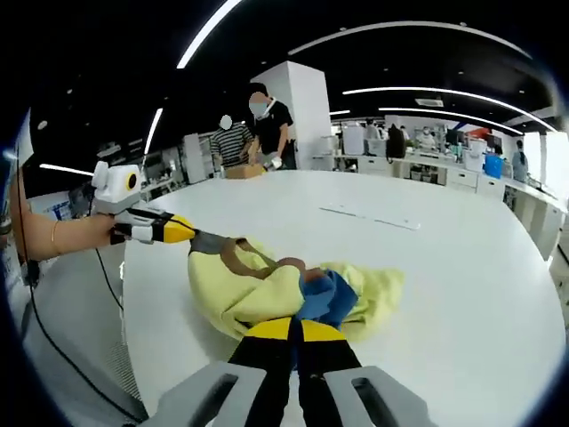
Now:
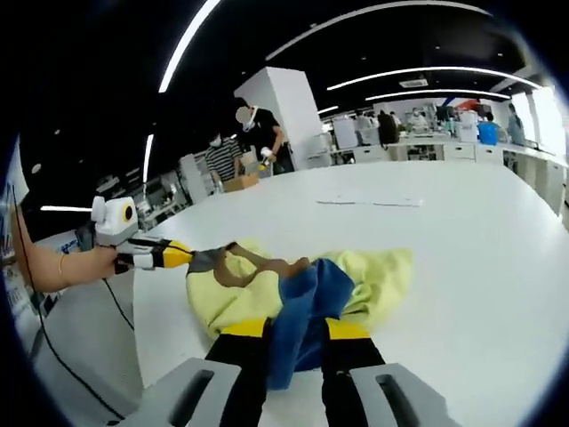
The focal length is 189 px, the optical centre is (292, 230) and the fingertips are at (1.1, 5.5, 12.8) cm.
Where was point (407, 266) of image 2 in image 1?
[398, 286]
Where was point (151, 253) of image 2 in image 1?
[152, 225]
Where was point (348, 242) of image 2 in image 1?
[348, 254]
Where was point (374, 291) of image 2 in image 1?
[371, 305]
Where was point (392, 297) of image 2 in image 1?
[385, 313]
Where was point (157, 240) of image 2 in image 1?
[159, 213]
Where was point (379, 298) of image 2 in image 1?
[375, 312]
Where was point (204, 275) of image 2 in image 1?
[211, 257]
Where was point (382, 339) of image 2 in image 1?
[374, 348]
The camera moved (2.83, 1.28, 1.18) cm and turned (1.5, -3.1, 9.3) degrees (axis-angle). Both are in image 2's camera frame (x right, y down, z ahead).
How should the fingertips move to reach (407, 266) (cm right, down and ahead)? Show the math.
Match in image 1: (398, 286)
Lens distortion: too large to triangulate
Estimated depth ≈ 19.1 cm
Right of the camera ≈ 13.7 cm
Down from the camera ≈ 4.2 cm
Offset = (right, down, depth) - fingertips = (13.7, 4.2, 19.1) - (1.1, 5.5, 12.8) = (12.6, -1.3, 6.3) cm
Is that point where the fingertips would close? no
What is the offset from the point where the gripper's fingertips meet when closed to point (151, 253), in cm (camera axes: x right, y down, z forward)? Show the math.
Match in image 1: (152, 225)
Lens distortion: too large to triangulate
Estimated depth ≈ 21.8 cm
Right of the camera ≈ -20.4 cm
Down from the camera ≈ 3.2 cm
Offset = (right, down, depth) - fingertips = (-20.4, 3.2, 21.8) - (1.1, 5.5, 12.8) = (-21.5, -2.3, 9.0) cm
Is that point where the fingertips would close? no
